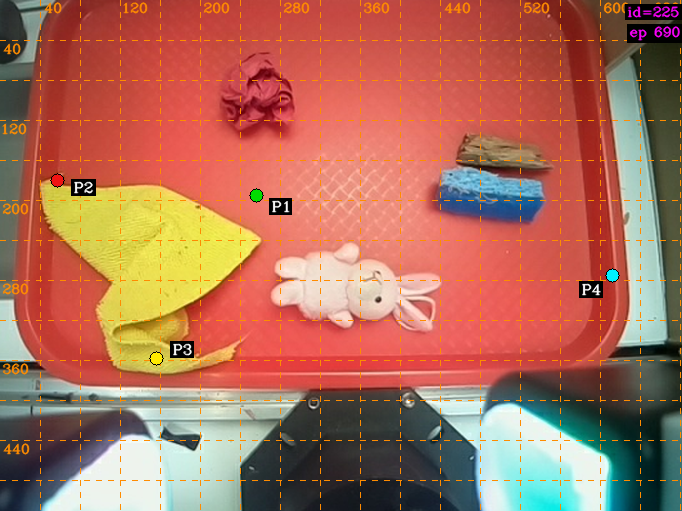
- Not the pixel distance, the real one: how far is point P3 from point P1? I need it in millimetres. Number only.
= 126
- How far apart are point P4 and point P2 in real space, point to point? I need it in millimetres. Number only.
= 392
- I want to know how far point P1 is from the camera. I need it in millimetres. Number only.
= 295
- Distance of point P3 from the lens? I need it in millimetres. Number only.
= 258
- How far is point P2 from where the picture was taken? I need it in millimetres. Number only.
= 281
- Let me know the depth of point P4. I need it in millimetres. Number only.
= 292
